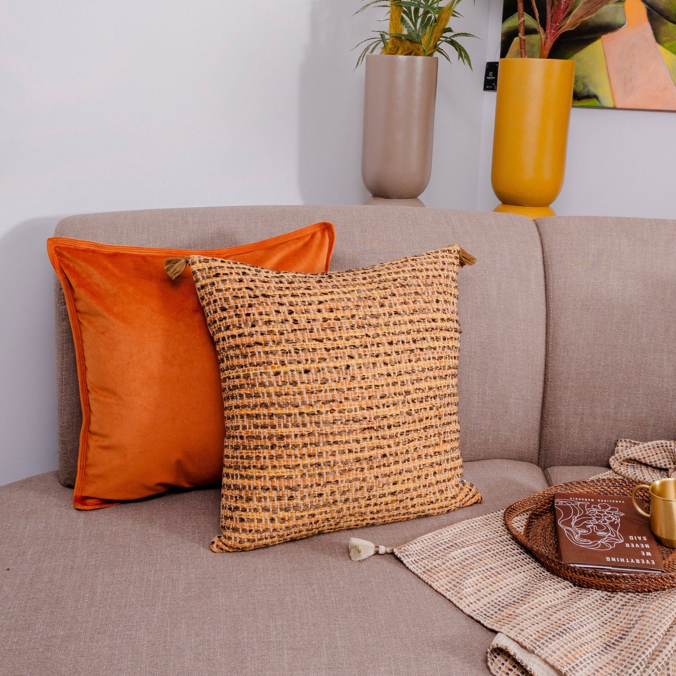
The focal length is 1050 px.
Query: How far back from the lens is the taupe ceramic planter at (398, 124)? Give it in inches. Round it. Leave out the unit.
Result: 101
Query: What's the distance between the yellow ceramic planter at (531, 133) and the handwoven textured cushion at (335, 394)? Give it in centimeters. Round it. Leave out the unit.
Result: 122
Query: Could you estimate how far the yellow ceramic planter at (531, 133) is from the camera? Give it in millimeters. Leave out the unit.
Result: 2603
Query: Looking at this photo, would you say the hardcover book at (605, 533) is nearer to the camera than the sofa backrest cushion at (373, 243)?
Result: Yes
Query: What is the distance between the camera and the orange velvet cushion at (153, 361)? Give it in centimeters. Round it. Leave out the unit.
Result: 174
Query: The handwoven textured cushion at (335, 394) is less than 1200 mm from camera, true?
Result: No
